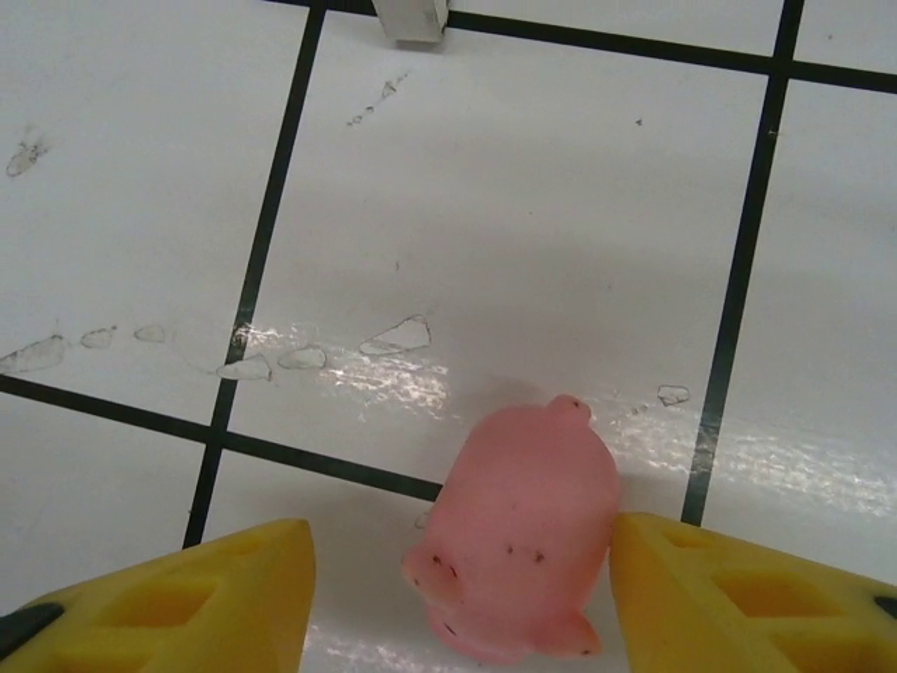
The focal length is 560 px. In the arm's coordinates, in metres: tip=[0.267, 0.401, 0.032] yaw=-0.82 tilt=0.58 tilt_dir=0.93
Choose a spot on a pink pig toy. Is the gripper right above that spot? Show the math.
Pink pig toy: at (506, 564)
Spot straight below the gripper: (460, 546)
Error right in the image ≈ 0.008 m
Error up in the image ≈ 0.000 m
Image right, in the arm's axes = (cos(yaw), sin(yaw)) = (cos(-0.82), sin(-0.82)) = (0.682, -0.731)
Image up, in the arm's axes = (-sin(yaw), cos(yaw)) = (0.731, 0.682)
Move = error right · image right + error up · image up = 0.008 · (0.682, -0.731) + 0.000 · (0.731, 0.682) = (0.005, -0.006) m
Goal = tip + move = (0.267, 0.401) + (0.005, -0.006) = (0.272, 0.395) m
Distance to move = √(0.005² + (-0.006)²) = 0.008 m
Lined up (within 0.02 m)? 0.008 < 0.02, so yes
